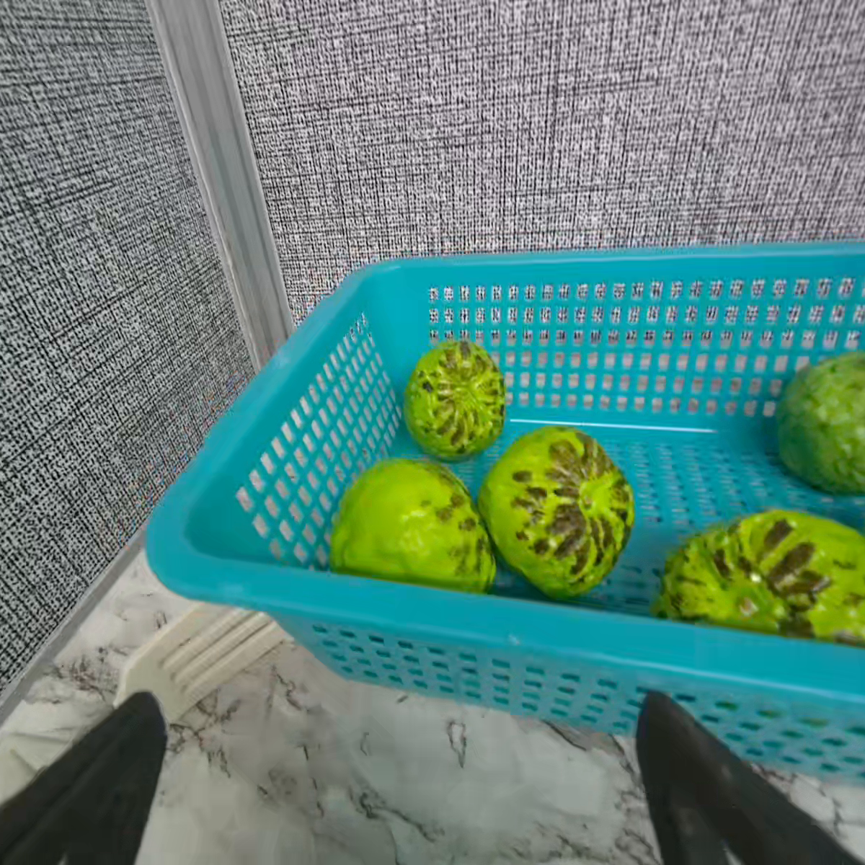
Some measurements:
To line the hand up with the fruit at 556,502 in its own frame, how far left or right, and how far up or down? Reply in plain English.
It's 7.0 centimeters right and 2.4 centimeters down in the gripper's frame.
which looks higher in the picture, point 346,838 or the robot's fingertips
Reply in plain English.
In the picture, the robot's fingertips appear higher than point 346,838.
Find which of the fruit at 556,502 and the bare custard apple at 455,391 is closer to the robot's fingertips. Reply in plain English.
the fruit
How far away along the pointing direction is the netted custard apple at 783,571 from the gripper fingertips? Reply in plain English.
About 5.9 centimeters, forward only.
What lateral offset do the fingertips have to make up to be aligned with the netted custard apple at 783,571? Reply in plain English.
Maybe 12.7 centimeters right.
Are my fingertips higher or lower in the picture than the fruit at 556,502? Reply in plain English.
In the picture, the fingertips appear lower than the fruit at 556,502.
